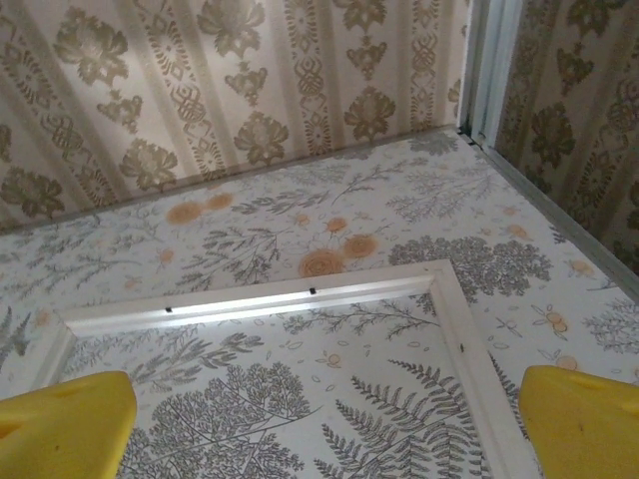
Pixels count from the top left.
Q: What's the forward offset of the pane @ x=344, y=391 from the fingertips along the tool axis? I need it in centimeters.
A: 12.6
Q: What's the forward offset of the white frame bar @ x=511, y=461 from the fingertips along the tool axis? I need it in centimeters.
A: 7.6
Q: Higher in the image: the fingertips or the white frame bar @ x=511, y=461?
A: the fingertips
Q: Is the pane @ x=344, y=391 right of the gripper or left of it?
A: right
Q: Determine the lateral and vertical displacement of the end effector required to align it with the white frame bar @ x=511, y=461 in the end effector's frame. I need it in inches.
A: right: 4.3, then down: 5.4
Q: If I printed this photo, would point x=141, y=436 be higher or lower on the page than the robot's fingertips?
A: lower
